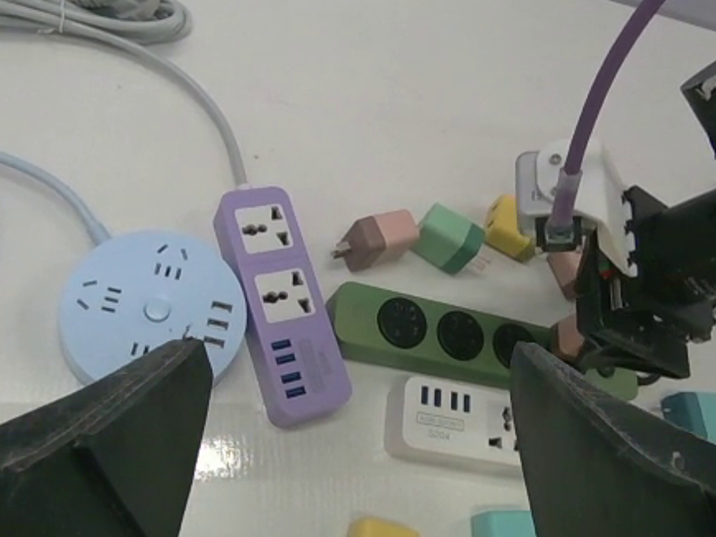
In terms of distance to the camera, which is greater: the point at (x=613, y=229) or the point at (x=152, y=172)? Between the point at (x=613, y=229) and the point at (x=152, y=172), the greater distance from the camera belongs to the point at (x=152, y=172).
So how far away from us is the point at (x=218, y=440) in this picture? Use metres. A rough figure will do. In camera coordinates, the point at (x=218, y=440) has a depth of 0.40 meters.
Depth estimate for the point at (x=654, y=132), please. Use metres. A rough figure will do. Looking through the camera, the point at (x=654, y=132) is about 0.67 meters away.
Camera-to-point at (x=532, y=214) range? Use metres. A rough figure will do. The point at (x=532, y=214) sits 0.32 meters from the camera.
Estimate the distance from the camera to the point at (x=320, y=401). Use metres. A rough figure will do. The camera depth at the point at (x=320, y=401) is 0.40 meters.
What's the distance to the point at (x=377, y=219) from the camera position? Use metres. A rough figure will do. The distance from the camera to the point at (x=377, y=219) comes out to 0.46 meters.
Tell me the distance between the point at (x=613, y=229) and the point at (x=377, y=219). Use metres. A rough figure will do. The distance separating the point at (x=613, y=229) and the point at (x=377, y=219) is roughly 0.18 meters.
